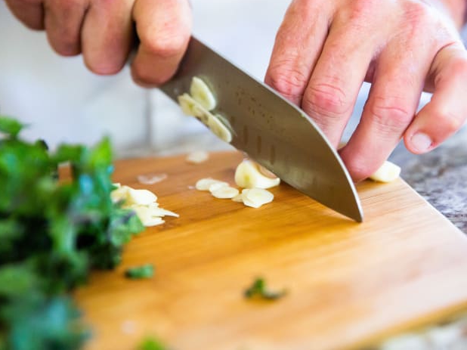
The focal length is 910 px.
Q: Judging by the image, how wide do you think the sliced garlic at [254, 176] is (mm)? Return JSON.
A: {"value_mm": 15}
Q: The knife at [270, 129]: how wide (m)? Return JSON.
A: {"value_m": 0.039}
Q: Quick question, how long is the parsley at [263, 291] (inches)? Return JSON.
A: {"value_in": 0.8}
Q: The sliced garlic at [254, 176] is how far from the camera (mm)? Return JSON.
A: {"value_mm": 545}
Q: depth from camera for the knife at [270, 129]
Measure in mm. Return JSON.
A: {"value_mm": 525}
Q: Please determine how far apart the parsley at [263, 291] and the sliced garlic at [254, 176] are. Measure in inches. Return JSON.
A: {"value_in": 4.8}
